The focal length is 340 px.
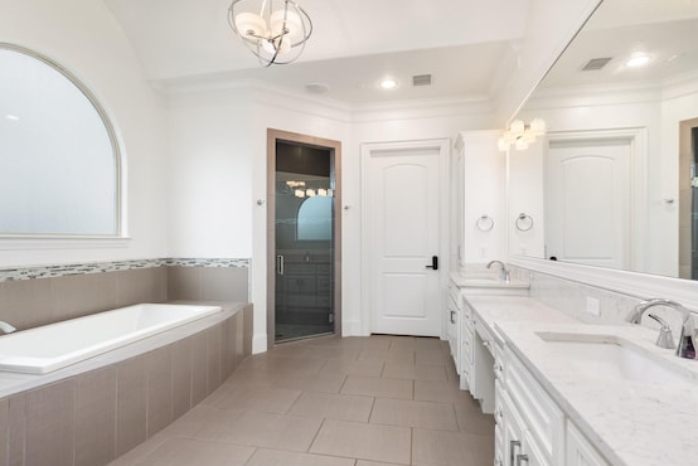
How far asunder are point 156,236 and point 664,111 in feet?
13.4

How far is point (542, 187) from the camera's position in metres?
2.46

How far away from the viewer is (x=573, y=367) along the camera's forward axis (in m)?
0.99

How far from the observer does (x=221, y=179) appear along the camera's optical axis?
12.2 feet

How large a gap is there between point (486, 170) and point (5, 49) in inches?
156

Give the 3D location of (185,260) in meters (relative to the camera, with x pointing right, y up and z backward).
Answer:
(-1.82, -0.30, -3.77)

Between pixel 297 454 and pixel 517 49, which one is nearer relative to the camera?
pixel 297 454

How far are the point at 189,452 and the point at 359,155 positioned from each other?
134 inches

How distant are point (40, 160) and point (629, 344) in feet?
12.4

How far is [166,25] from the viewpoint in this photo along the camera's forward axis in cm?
324

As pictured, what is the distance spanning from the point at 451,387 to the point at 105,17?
4.46 metres

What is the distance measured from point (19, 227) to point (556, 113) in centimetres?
376

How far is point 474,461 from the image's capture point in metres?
1.86

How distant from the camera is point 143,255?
11.5 ft

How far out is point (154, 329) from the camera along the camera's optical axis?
2363mm

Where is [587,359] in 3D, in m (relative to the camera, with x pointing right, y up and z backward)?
(0.91, -0.48, -1.29)

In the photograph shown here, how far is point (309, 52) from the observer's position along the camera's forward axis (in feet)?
10.3

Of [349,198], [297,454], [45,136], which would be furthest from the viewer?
[349,198]

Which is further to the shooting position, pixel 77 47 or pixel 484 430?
pixel 77 47

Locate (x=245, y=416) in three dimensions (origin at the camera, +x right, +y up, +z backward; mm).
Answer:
(-713, -1258, -2317)

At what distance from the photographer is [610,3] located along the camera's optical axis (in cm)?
159

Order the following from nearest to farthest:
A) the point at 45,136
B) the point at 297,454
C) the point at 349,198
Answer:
the point at 297,454 → the point at 45,136 → the point at 349,198
